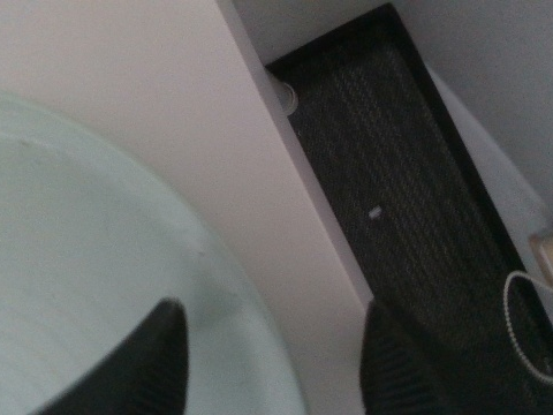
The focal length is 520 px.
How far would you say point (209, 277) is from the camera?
0.131 m

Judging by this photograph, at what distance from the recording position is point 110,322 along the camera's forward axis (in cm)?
13.7

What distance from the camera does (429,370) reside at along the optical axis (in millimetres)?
88

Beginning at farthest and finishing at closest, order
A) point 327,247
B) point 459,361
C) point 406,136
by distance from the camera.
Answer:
point 406,136 > point 327,247 > point 459,361

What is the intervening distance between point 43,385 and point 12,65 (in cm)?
8.9

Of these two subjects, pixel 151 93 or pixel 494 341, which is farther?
pixel 494 341

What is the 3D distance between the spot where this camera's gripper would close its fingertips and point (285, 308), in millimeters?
13

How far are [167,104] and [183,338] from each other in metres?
0.058

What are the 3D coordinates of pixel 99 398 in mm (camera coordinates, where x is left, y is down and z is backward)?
(26, 29, -77)

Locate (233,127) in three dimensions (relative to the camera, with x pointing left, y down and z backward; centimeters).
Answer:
(1.1, -2.0, -12.7)

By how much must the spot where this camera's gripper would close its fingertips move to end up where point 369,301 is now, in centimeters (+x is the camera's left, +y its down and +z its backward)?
(-2.3, -1.0, -0.8)

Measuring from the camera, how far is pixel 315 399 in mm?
129

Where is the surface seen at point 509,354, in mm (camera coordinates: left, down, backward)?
(-351, 222, -817)

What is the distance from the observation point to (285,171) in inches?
4.94

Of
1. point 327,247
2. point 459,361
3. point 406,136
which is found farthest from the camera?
point 406,136

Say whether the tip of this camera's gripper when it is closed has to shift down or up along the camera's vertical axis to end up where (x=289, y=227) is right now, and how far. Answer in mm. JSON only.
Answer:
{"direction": "up", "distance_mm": 28}

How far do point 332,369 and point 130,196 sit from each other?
0.067m

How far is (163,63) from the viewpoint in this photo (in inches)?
5.09

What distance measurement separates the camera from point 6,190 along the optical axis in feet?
0.458

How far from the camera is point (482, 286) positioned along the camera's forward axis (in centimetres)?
81.0

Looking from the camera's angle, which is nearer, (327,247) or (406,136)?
(327,247)

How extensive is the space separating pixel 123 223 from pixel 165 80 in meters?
0.038

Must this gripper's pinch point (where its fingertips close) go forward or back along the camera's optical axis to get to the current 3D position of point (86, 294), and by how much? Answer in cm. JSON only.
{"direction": "forward", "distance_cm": 1.9}

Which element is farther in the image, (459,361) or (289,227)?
(289,227)

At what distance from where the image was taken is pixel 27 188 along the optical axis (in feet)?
0.454

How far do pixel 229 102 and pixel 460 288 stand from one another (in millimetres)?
762

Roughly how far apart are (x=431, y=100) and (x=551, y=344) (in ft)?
1.313
